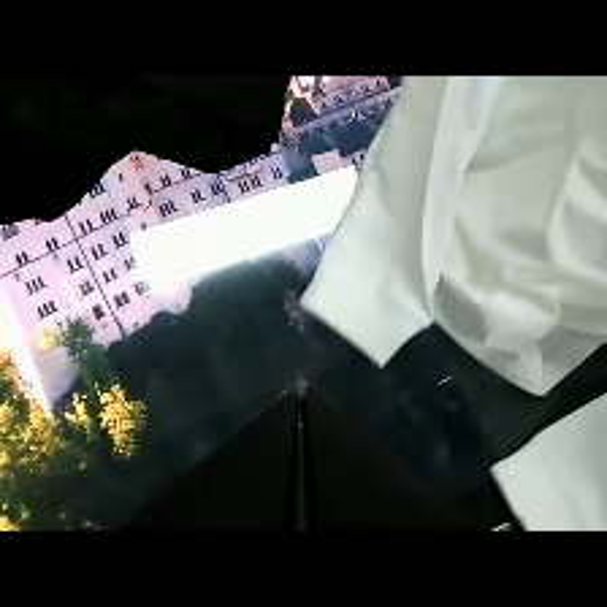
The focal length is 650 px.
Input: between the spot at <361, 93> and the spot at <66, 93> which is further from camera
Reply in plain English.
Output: Of the spot at <361, 93> and the spot at <66, 93>, the more distant from the viewpoint is the spot at <361, 93>.
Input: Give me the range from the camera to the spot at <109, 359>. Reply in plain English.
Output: The photo places the spot at <109, 359> at a depth of 51.5 centimetres.
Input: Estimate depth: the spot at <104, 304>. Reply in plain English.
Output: In camera coordinates, the spot at <104, 304> has a depth of 52.5 centimetres.
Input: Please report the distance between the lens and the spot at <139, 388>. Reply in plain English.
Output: The camera sees the spot at <139, 388> at a depth of 51.2 centimetres.
